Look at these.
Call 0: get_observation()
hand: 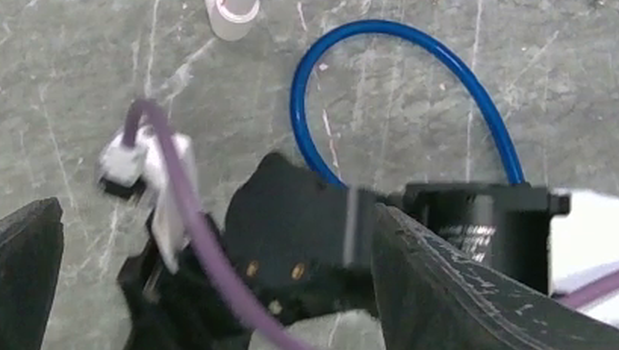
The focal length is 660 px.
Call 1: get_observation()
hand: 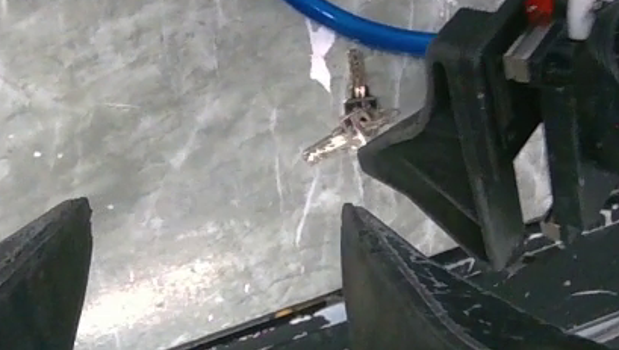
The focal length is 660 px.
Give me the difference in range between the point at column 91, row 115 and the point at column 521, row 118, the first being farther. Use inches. The camera's distance to the point at column 91, row 115 is greater than its distance to the point at column 521, row 118 by 4.2 inches.
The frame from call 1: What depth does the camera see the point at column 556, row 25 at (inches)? The range from the camera to the point at column 556, row 25 is 7.3 inches.
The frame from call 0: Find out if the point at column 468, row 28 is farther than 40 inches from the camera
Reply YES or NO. NO
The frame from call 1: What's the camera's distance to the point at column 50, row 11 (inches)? The point at column 50, row 11 lies at roughly 11.9 inches from the camera.
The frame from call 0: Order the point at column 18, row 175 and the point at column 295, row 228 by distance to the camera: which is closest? Between the point at column 18, row 175 and the point at column 295, row 228, the lens is nearest to the point at column 295, row 228.
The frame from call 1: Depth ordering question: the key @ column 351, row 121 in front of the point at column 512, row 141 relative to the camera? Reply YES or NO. NO
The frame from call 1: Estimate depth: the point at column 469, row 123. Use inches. The point at column 469, row 123 appears at a camera distance of 7.8 inches.
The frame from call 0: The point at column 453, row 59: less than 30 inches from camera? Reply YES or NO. YES
